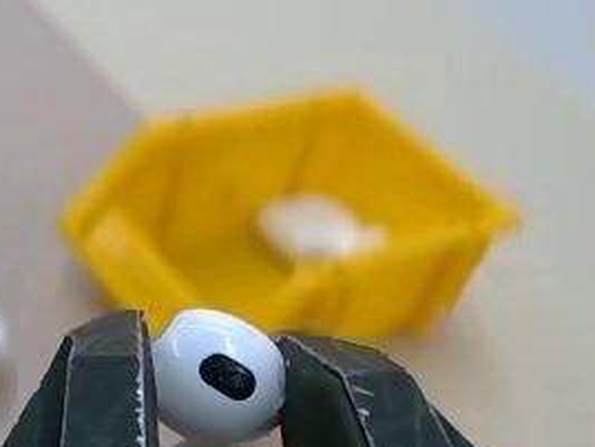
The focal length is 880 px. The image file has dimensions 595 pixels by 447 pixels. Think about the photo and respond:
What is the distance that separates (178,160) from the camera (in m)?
0.391

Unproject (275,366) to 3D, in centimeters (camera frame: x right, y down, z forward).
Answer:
(-0.3, 1.6, 9.5)

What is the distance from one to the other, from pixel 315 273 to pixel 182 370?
24.0cm

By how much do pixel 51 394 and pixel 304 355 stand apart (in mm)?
28

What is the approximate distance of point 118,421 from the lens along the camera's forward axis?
0.068 metres

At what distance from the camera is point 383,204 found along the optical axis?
1.461ft

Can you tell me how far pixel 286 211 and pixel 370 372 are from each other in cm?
36.7

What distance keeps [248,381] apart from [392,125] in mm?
356

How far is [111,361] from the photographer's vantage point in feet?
0.255

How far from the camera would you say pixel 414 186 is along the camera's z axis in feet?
1.426

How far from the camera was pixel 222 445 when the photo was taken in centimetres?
9.2

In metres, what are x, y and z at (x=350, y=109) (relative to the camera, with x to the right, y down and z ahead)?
(0.025, -0.056, 0.452)

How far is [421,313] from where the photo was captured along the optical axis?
41.7cm

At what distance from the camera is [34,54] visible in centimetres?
56.4

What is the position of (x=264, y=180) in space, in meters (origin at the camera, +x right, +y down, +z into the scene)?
(-0.018, -0.021, 0.447)

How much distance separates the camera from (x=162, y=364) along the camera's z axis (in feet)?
0.301
